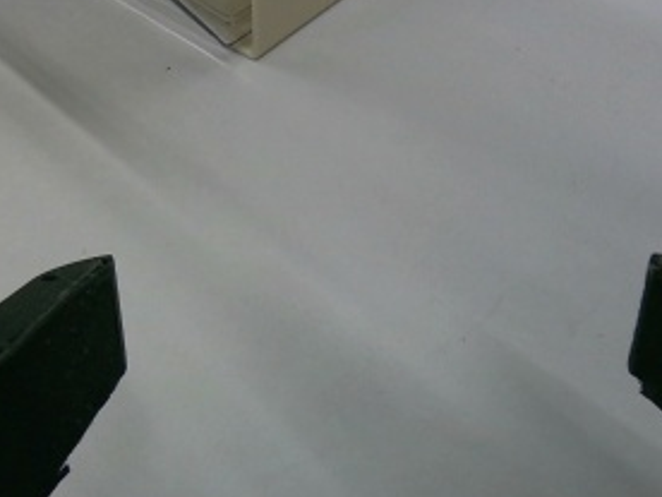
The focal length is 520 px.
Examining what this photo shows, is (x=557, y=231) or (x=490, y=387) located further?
(x=557, y=231)

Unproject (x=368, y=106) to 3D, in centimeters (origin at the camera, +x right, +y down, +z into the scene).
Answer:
(1.3, -4.9, 17.8)

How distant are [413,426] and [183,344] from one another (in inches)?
2.43

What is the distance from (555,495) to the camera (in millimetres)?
110

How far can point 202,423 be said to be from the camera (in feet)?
0.410

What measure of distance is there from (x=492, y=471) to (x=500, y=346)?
29 millimetres

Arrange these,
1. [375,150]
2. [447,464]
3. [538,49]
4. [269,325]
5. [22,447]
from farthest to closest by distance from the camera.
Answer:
[538,49], [375,150], [269,325], [447,464], [22,447]

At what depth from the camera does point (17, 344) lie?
0.064 m

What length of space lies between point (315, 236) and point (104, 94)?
0.352 feet

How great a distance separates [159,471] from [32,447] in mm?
60

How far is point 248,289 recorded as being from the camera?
144 mm

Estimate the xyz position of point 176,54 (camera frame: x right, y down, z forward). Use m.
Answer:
(-0.062, -0.078, 0.205)

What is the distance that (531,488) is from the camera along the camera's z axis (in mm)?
111

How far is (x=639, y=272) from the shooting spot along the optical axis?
0.447 ft

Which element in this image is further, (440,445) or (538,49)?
(538,49)

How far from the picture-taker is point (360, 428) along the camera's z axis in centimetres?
12.1

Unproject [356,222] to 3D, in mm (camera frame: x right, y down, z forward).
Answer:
(7, -8, 153)

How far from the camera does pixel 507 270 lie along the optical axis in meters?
0.140

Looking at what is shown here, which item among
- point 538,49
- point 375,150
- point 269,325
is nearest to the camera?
point 269,325

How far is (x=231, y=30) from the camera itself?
7.76 inches

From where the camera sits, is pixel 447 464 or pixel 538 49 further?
pixel 538 49

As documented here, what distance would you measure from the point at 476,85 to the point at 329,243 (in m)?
0.081

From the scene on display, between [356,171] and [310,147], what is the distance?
19 mm
